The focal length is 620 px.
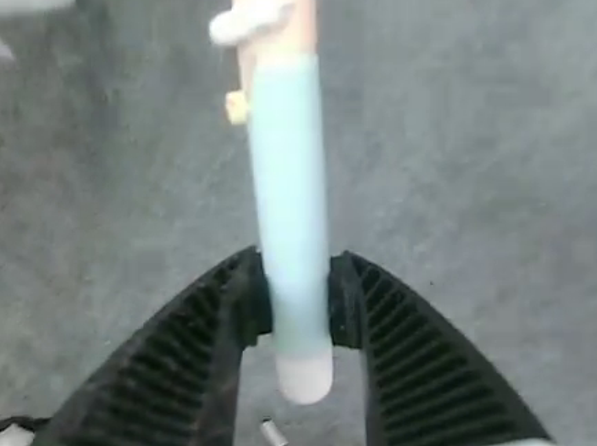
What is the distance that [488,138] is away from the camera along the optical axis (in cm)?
25.1

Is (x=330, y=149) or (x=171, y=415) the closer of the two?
(x=171, y=415)

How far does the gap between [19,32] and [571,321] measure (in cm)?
24.7

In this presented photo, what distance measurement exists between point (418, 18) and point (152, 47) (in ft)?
0.333

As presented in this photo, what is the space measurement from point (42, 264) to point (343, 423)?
13.5 cm

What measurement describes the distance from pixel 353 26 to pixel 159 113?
8.0cm

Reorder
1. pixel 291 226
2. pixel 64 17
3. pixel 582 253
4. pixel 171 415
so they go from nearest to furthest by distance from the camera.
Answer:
1. pixel 171 415
2. pixel 291 226
3. pixel 64 17
4. pixel 582 253

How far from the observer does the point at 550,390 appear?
0.903 ft

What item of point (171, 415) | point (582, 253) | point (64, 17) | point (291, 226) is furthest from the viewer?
point (582, 253)

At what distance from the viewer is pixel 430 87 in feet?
0.801

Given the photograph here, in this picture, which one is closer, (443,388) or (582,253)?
(443,388)

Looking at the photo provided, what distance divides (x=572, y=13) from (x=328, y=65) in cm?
10.3

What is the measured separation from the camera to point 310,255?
12.3 cm

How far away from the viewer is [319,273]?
4.96 inches

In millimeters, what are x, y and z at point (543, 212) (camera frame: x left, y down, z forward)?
(-103, -4, 260)

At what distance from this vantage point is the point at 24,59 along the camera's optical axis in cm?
22.3

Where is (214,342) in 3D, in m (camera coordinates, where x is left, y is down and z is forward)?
(0.014, 0.020, 0.106)

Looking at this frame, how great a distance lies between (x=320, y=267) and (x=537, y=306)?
17.4 centimetres

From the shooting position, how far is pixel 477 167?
0.253 m

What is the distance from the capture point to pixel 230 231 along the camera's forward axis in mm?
244

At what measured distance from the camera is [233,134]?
9.34 inches

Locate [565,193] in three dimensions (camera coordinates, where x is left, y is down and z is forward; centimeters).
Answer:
(-11.3, -1.2, 25.9)

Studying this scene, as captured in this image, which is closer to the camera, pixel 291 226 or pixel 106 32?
pixel 291 226
